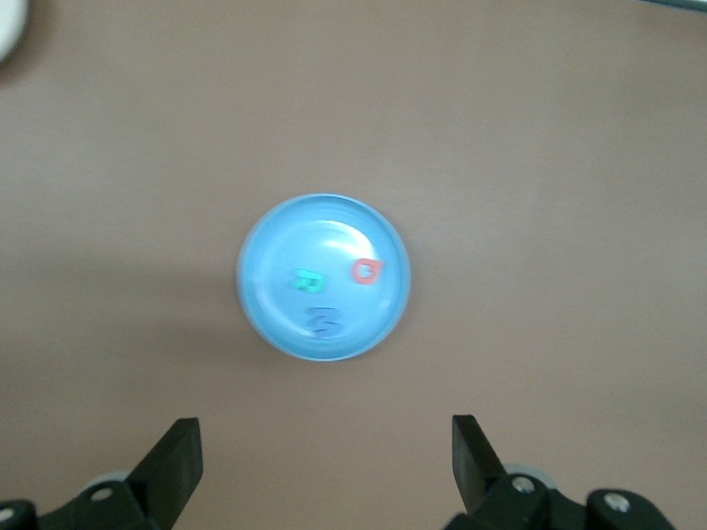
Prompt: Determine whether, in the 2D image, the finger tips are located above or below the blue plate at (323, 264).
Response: below

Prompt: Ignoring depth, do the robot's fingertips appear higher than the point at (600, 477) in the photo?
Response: yes

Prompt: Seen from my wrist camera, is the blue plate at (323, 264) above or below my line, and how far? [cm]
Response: up by 2.1

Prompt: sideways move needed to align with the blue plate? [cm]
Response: left by 2.5

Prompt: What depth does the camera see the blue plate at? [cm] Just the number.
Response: 52.0

